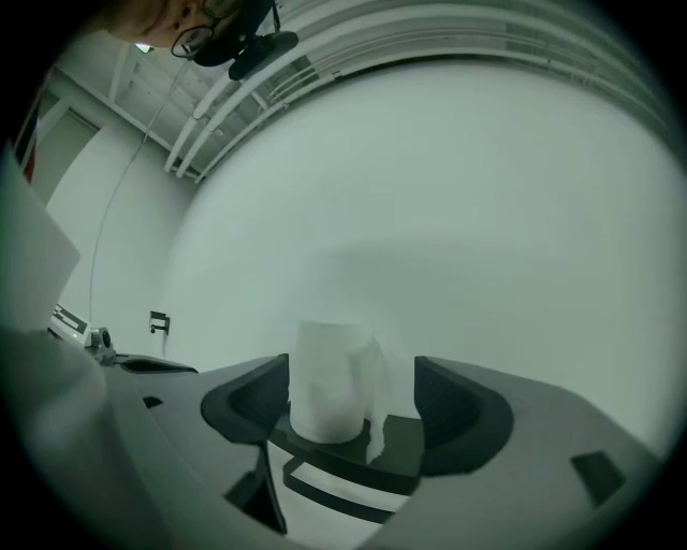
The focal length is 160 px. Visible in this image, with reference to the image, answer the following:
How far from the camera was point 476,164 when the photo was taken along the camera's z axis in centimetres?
16.9

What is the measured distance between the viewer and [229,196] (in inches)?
23.30

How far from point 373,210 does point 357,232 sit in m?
0.040

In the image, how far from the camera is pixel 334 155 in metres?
0.311

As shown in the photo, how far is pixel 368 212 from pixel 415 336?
17.4cm

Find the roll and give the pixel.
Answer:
(327, 380)

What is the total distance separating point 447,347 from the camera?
0.140 metres

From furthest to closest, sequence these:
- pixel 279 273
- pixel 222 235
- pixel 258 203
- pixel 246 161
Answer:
pixel 246 161, pixel 222 235, pixel 258 203, pixel 279 273

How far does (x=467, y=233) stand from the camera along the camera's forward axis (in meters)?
0.159

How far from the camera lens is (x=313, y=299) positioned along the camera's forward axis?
225mm

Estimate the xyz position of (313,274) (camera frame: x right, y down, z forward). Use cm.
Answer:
(-4.6, 0.1, 23.6)

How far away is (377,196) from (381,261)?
0.105 metres

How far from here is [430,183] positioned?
193 millimetres

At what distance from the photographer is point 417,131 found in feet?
0.757

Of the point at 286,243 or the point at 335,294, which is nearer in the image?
the point at 335,294

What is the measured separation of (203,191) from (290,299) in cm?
178.1

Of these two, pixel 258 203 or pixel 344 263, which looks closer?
pixel 344 263

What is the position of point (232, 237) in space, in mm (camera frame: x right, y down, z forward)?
(-332, -105, 415)
